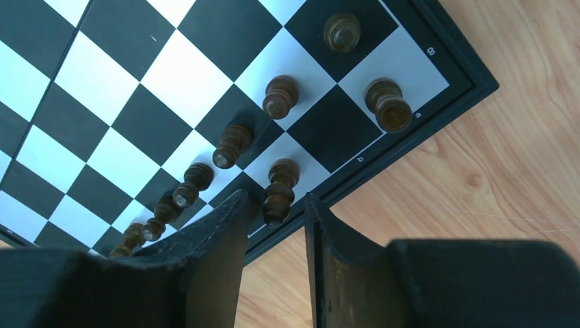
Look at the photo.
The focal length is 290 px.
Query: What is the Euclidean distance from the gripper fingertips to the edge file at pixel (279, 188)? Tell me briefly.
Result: approx 1.0 centimetres
